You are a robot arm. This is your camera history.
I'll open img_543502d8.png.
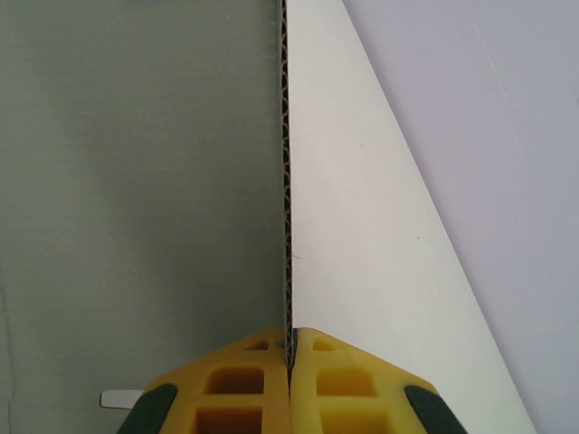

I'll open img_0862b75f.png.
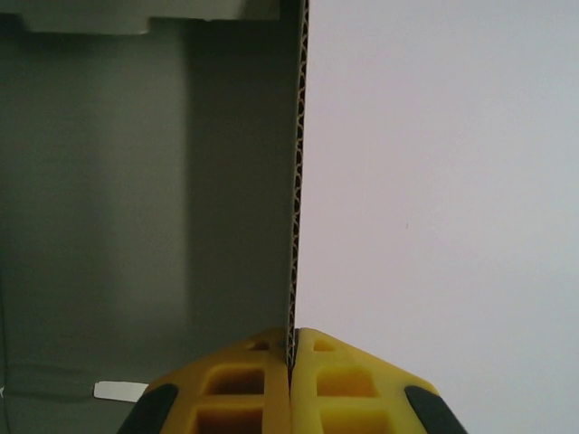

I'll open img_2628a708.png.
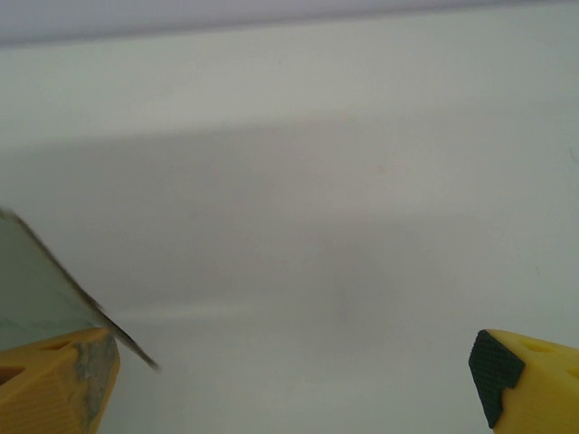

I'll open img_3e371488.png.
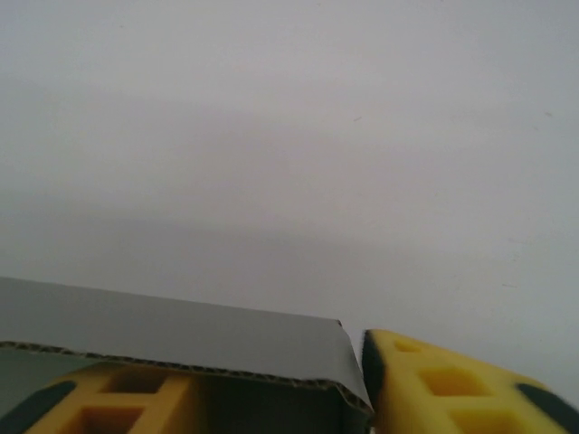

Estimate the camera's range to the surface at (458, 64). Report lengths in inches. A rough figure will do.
12 in
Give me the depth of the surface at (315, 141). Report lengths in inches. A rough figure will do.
11 in
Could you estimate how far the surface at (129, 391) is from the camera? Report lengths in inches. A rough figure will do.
3 in
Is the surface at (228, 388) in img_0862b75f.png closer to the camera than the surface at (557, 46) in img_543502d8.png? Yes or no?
yes
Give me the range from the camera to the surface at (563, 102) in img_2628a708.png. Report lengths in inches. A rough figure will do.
13 in
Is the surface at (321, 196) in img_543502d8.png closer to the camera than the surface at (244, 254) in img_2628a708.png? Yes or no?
no
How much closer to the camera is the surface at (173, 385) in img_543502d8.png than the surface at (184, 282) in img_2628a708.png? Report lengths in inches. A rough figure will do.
7 in
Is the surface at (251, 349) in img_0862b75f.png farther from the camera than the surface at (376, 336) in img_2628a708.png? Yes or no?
no
